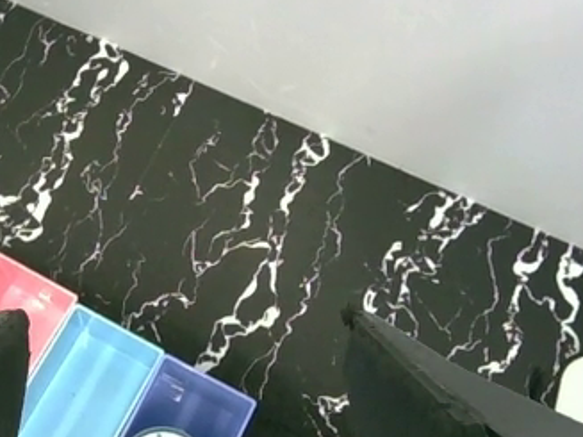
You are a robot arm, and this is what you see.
- Does point [43, 362] lie farther from the camera than point [455, 191]?
- No
- Between point [455, 191] and point [541, 32], how far is it? Give it in mm. Reply in plain English.
- The distance of point [541, 32] from point [455, 191] is about 221 millimetres.
- Need depth of point [505, 323] from the camera. Give it in mm. Reply in plain English.
- Point [505, 323] lies at roughly 638 millimetres from the camera.
- Looking at this photo, what's the depth of point [580, 4]? Give it in mm. Reply in plain English.
- The estimated depth of point [580, 4] from the camera is 449 millimetres.
